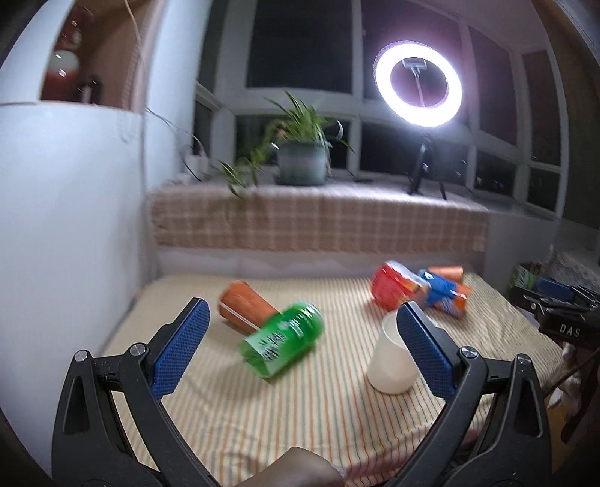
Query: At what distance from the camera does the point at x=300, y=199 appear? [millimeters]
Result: 480 millimeters.
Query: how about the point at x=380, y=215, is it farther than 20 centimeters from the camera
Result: Yes.
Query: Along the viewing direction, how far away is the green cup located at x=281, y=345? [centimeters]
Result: 25.9 centimeters.
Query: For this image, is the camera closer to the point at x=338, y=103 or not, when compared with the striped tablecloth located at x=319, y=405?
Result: No.
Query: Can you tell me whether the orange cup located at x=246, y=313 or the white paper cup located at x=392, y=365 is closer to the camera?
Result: The white paper cup.
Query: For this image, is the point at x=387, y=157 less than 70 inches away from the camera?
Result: Yes.
